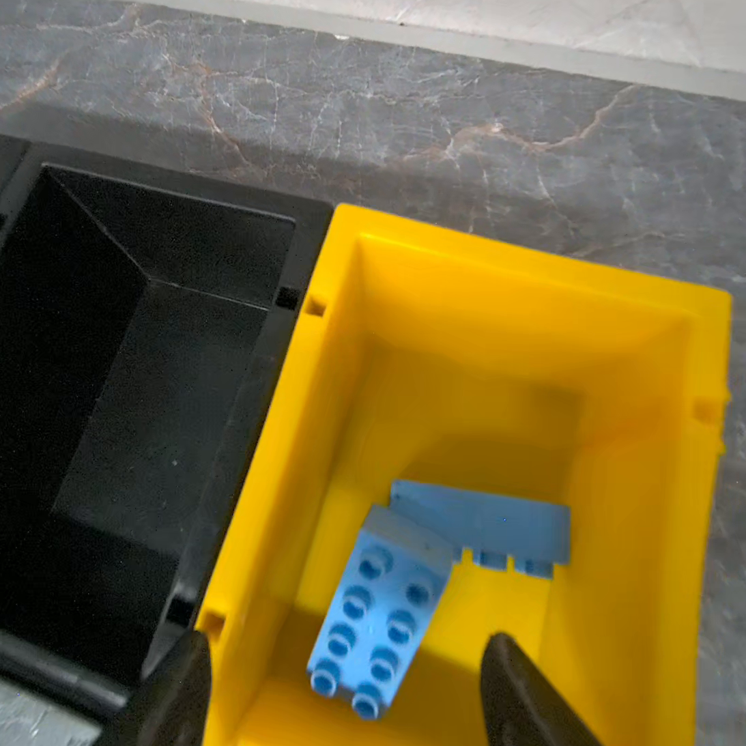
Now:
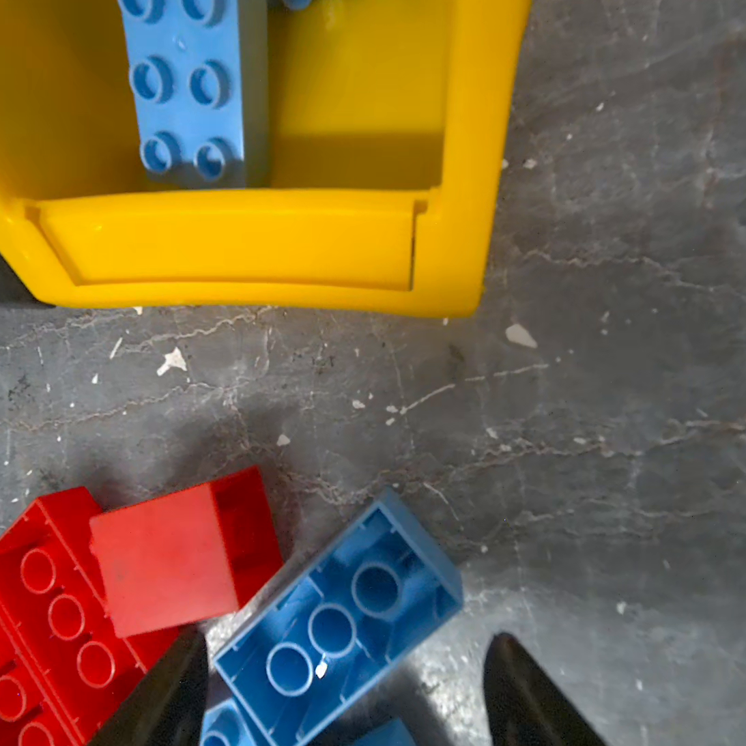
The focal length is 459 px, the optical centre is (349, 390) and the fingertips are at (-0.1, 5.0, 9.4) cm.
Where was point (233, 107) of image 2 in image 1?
[394, 679]
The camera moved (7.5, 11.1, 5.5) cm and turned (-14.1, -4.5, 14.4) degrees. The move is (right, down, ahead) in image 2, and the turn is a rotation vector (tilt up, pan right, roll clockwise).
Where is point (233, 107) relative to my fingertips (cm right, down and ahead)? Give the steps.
Same point in image 1: (394, 679)
Lens distortion: small, but non-square pixels can throw off triangulation
Depth by eye ≈ 11.6 cm
Right of the camera ≈ -2.9 cm
Down from the camera ≈ -6.7 cm
From the fingertips = (right, down, depth) - fingertips = (-2.9, -6.7, 11.6) - (-0.1, 5.0, 9.4) = (-2.8, -11.7, 2.2) cm
Would closing now pinch that exact spot? no
